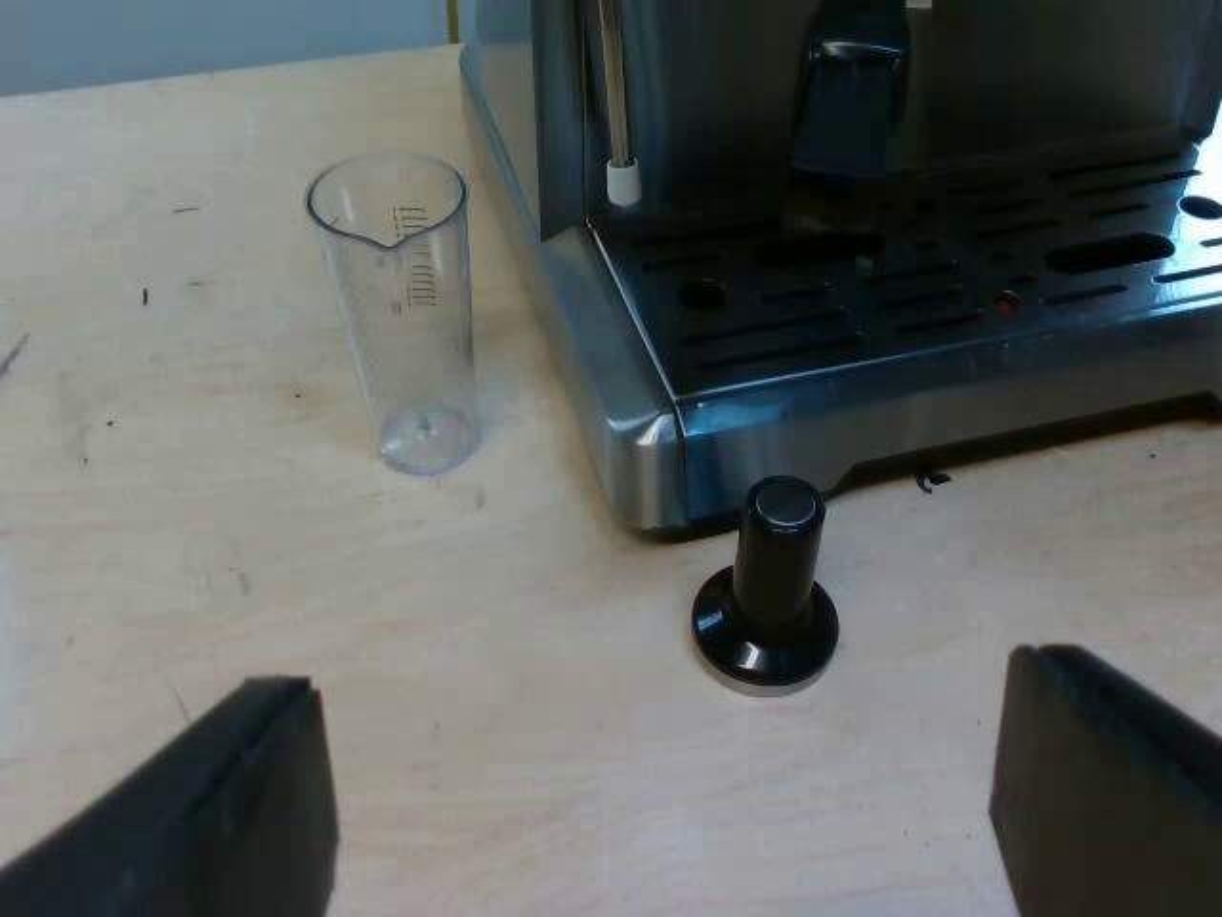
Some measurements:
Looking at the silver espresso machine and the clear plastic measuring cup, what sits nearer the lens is the clear plastic measuring cup.
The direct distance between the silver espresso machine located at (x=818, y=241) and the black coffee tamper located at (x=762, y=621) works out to 0.173 m.
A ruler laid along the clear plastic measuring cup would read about 0.116 m.
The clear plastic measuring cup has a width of 0.043 m.
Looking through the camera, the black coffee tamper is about 0.371 m away.
